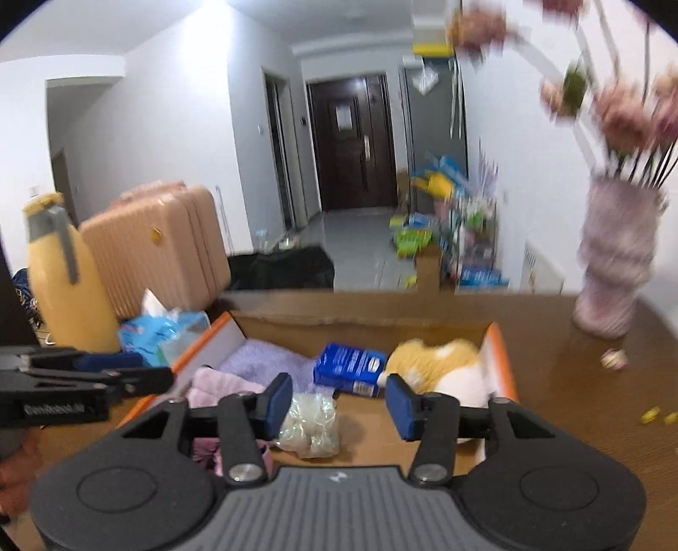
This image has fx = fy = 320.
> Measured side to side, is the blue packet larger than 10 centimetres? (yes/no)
No.
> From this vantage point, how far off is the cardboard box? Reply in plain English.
Maybe 35.9 centimetres.
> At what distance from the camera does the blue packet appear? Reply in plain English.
Approximately 33.9 centimetres.
